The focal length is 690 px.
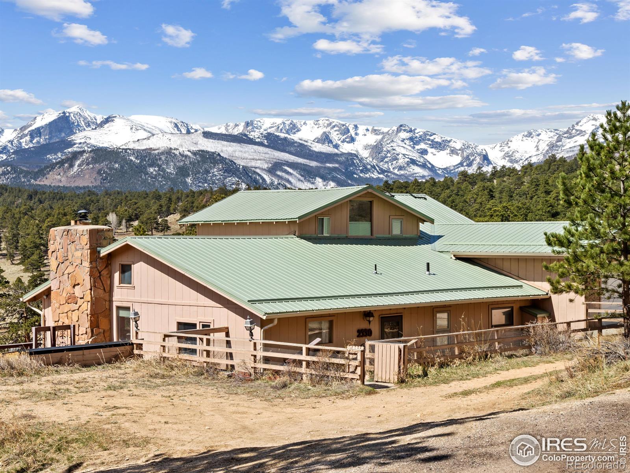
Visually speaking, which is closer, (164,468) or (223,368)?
(164,468)

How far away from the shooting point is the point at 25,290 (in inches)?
1964

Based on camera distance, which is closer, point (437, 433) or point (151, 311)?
point (437, 433)

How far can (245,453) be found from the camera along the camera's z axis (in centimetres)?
1188

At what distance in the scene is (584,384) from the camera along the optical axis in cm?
1434

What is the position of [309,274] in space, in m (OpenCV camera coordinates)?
(-0.21, 1.40, 25.16)

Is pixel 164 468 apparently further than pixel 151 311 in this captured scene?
No

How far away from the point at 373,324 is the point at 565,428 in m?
13.3

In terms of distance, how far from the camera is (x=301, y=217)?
29.3m

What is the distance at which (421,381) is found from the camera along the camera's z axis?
18812mm

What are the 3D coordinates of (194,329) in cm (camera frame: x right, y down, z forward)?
(-407, 313, 2309)

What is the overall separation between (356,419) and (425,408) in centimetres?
183

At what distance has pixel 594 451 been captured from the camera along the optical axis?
31.9 ft

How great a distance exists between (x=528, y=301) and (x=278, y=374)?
13.3 meters

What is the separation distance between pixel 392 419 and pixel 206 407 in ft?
14.3

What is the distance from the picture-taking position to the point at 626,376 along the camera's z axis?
46.2ft

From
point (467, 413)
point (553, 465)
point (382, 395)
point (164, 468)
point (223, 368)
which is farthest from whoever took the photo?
point (223, 368)

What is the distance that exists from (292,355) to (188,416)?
4341 mm

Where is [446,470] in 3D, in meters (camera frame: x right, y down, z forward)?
(1.82, 3.24, 9.48)

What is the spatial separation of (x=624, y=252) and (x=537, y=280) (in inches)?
299

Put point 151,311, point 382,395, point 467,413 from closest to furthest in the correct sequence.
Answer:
point 467,413
point 382,395
point 151,311

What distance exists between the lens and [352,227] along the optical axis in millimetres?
31453

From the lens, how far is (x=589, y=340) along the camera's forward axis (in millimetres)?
19594
